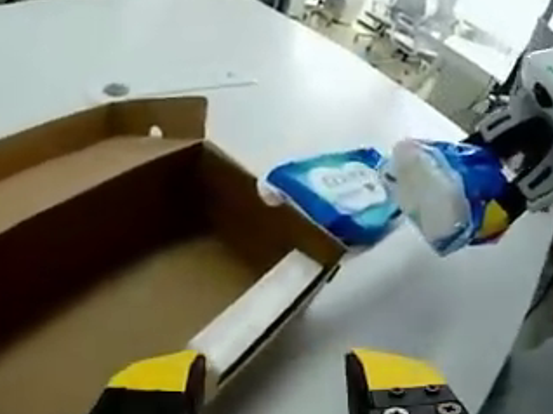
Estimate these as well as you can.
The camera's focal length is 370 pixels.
Operator: Quick sanity check: the blue plastic tissue pack seen at (x=406, y=190) more than 6 inches out from the camera?
Robot: yes
Operator: So how far away from us is the brown shoe box seen at (x=40, y=284) in this picture (inches)?
Robot: 9.0 inches
Operator: In this picture, how far from the camera is pixel (x=440, y=227) (inches)?
Robot: 9.6 inches
Operator: What distance is the round white table seen at (x=6, y=75) from the camera at (inches)?
Robot: 17.2 inches
Operator: How far into the scene is the small white carton seen at (x=263, y=310), counting from the camera (inches)?
Robot: 9.2 inches
Operator: How far off is pixel (x=73, y=313) from whoever took this picture (inches)?
Robot: 9.7 inches
